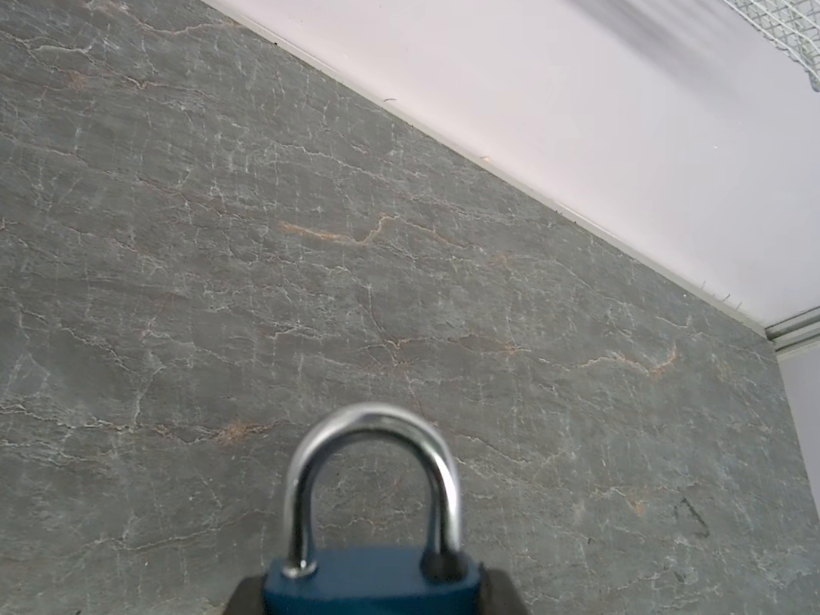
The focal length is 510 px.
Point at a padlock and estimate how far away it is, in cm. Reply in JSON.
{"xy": [370, 613], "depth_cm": 8.1}
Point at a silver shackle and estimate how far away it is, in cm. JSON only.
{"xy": [364, 421], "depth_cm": 8.8}
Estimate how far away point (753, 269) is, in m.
0.679
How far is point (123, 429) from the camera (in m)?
0.311
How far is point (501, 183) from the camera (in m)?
0.585
